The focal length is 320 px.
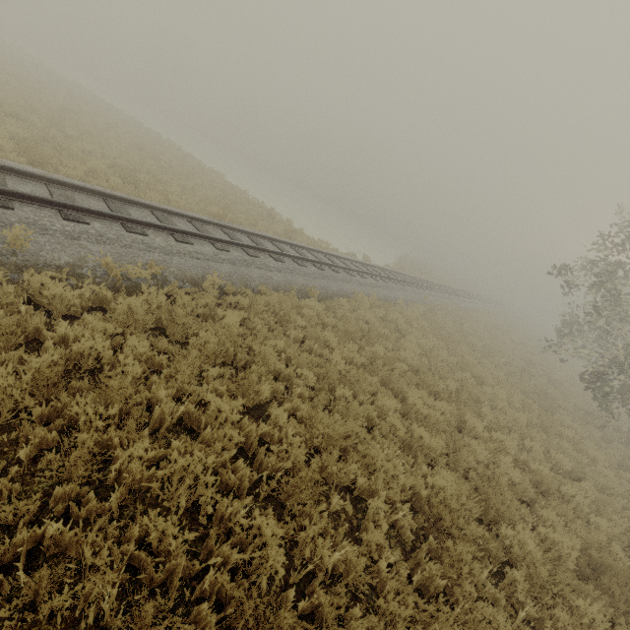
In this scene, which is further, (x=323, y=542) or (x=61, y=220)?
(x=61, y=220)

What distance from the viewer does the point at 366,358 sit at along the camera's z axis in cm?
890

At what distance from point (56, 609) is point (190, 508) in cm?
130

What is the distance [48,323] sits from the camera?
500 centimetres

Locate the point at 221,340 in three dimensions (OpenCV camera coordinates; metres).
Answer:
(-1.82, 0.49, 6.16)

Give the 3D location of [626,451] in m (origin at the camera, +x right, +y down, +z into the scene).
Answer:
(12.49, 5.47, 12.63)

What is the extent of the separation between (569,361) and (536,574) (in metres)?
29.3

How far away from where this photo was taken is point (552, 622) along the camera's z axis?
174 inches

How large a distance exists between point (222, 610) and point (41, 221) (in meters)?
7.20

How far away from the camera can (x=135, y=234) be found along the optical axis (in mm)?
7645

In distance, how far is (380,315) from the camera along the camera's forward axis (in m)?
12.7

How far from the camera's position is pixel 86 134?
49.9 feet

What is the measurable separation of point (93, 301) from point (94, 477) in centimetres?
369

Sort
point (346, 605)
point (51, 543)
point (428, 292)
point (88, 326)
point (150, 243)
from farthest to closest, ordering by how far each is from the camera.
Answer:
point (428, 292) → point (150, 243) → point (88, 326) → point (346, 605) → point (51, 543)

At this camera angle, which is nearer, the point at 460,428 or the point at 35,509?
the point at 35,509

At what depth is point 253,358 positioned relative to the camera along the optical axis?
6.30 meters

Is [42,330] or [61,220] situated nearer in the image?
[42,330]

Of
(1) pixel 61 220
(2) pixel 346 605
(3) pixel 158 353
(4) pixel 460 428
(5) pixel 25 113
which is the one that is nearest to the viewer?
(2) pixel 346 605

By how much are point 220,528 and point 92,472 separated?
5.13 ft
